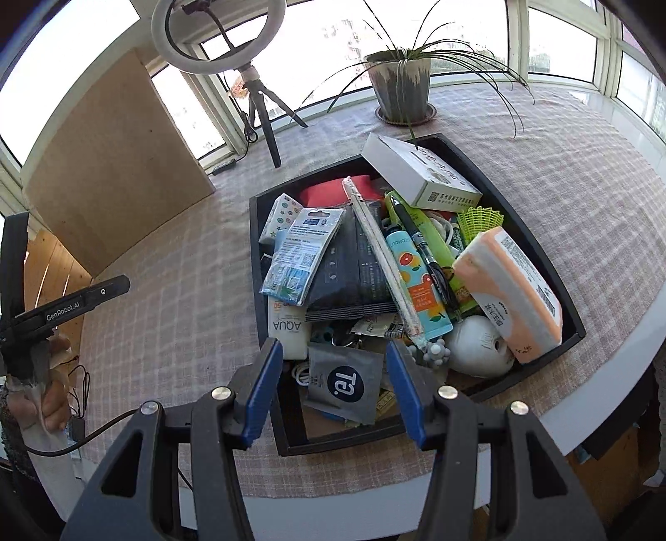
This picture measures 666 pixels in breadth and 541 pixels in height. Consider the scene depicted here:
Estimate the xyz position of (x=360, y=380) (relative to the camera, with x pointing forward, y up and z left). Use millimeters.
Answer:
(211, -92, -23)

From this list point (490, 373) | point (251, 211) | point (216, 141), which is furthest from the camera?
point (216, 141)

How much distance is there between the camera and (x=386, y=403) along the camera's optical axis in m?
0.221

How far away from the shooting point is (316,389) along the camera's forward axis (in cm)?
22.3

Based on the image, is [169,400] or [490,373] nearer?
[490,373]

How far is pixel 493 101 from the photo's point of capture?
42.9 centimetres

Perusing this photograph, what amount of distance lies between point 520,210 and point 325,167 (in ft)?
0.962

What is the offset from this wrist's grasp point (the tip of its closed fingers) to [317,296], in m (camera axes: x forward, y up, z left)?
(0.094, 0.019, 0.016)

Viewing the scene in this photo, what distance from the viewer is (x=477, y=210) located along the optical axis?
0.241 meters

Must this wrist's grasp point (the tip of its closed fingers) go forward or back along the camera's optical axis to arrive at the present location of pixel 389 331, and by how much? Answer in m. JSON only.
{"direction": "forward", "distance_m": 0.083}

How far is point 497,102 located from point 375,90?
1.095ft

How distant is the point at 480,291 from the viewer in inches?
6.97

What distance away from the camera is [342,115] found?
0.512 meters

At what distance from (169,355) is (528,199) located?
59.7 cm

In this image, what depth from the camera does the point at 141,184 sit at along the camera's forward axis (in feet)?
1.394

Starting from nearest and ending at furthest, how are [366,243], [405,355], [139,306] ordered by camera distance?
1. [405,355]
2. [366,243]
3. [139,306]

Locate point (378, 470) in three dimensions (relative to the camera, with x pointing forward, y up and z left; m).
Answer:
(0.197, -0.192, -0.044)

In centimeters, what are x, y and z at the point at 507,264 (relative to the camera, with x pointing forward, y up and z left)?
(15.8, 0.8, -12.8)

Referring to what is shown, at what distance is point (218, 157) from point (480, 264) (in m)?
0.627

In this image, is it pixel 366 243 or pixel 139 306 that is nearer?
pixel 366 243

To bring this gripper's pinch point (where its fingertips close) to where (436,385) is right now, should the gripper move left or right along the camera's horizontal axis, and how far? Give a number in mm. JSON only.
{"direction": "right", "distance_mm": 35}

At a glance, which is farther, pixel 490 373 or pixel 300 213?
pixel 300 213

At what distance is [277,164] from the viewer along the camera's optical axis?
1.525 ft

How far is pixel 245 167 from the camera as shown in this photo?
50.6 centimetres

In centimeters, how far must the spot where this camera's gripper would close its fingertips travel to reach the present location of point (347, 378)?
10.5

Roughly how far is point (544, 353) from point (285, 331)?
8.98 inches

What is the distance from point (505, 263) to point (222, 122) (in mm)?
589
